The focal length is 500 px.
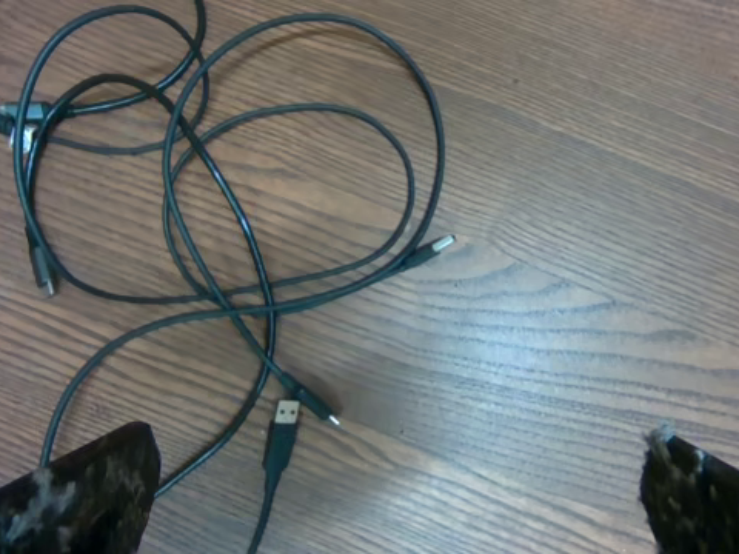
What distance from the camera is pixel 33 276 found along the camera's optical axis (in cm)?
29.6

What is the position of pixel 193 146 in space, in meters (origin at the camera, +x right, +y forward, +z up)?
(-0.102, 0.301, 0.076)

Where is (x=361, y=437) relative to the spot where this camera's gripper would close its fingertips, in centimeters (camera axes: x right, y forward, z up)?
(-1.0, 18.8, -5.7)

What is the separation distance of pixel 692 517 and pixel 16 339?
32.8 centimetres

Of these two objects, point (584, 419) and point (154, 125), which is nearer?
point (584, 419)

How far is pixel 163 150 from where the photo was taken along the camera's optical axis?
0.945 ft

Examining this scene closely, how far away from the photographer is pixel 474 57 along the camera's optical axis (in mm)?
318

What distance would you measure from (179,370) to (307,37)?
0.217 meters

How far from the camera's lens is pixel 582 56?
1.046 ft

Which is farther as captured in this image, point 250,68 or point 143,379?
point 250,68

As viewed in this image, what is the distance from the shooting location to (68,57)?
0.317m

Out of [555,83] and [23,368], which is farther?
[555,83]

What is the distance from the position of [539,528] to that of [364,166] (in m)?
0.234

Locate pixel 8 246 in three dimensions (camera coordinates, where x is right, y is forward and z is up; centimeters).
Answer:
(-20.5, 29.9, 1.7)

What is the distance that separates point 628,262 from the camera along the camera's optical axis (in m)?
0.298

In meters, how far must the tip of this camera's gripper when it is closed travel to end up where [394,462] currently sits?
0.199

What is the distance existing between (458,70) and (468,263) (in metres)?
0.126

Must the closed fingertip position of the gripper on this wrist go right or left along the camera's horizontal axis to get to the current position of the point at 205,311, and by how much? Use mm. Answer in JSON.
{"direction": "left", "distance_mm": 99}

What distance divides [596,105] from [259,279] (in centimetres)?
23.9

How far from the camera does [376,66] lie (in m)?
0.316

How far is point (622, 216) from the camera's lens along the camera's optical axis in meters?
0.302

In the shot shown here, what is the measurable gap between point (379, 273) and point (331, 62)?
0.138 meters

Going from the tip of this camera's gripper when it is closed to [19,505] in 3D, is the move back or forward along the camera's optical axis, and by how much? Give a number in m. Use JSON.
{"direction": "back", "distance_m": 0.028}

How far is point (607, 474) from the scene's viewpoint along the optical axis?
279 millimetres

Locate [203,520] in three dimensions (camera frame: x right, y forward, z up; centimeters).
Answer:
(-8.9, 27.6, -13.2)
